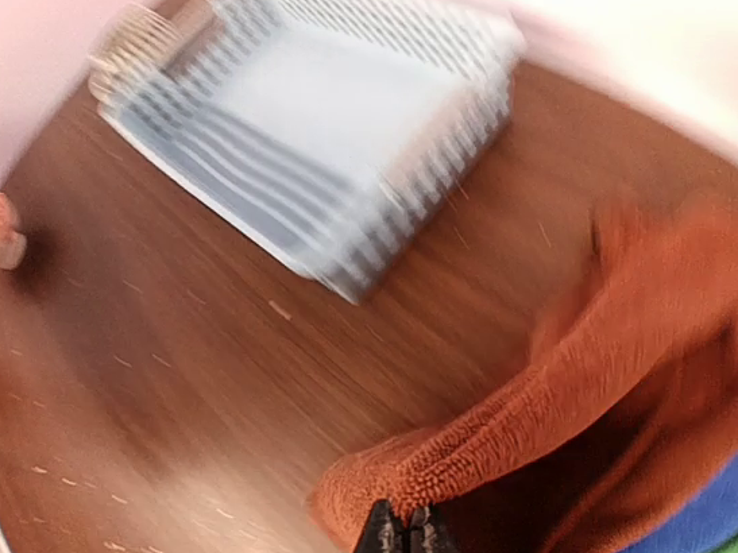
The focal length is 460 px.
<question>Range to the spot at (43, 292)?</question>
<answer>Depth: 43 cm.</answer>
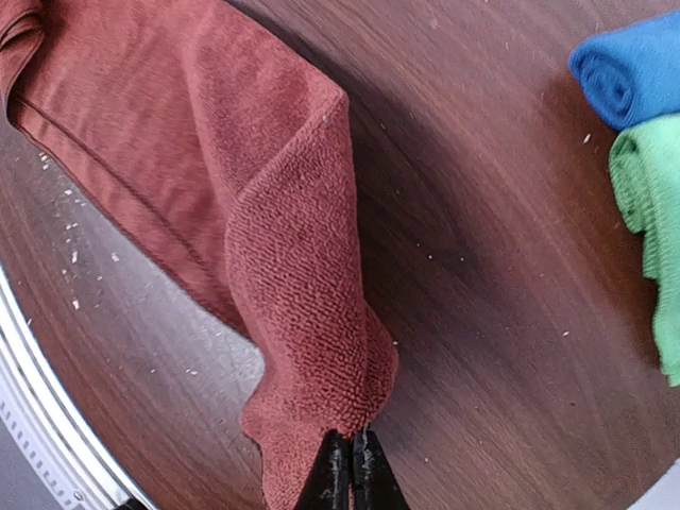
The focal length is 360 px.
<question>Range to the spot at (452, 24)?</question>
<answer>Depth: 18 cm.</answer>
